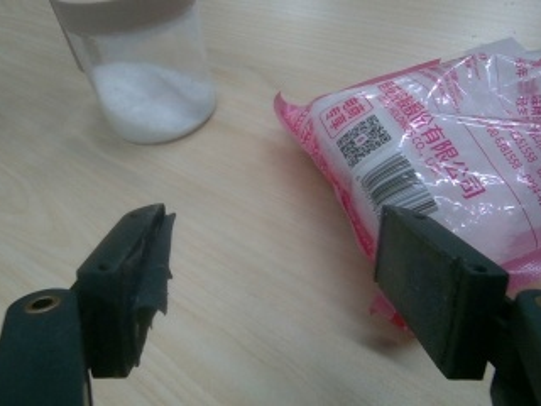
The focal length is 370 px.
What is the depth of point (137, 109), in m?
0.23
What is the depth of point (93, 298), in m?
0.07
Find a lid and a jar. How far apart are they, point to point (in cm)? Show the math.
Lid: pixel (90, 17), depth: about 18.5 cm
Jar: pixel (134, 39), depth: about 19.3 cm
Difference across the image: about 2.1 cm
Depth difference = 19.3 - 18.5 = 0.8 cm
Total distance = sqrt(difference across the image^2 + depth difference^2) = sqrt(2.1^2 + 0.8^2) = 2.2 cm
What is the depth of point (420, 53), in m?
0.29
